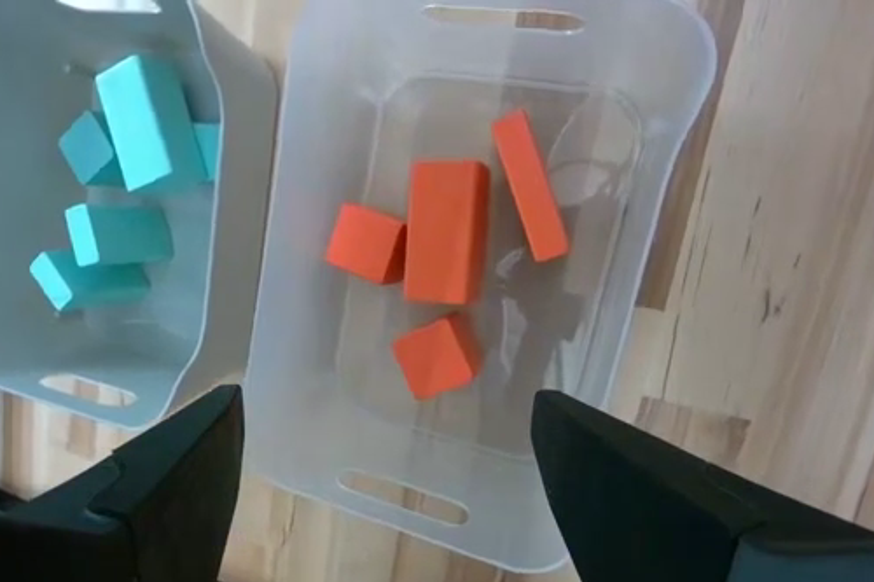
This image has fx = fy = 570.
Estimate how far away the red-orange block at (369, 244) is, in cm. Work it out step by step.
True size ≈ 3.5 cm
Opposite edges: (332, 232), (403, 256)
Apparent size = √((403 − 332)² + (256 − 232)²) = 75 px
Depth = focal length × true size ÷ apparent size = 570 × 3.5 ÷ 75 = 26.6 cm
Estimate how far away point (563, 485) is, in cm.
9.4
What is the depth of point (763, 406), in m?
0.241
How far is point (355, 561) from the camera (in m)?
0.323
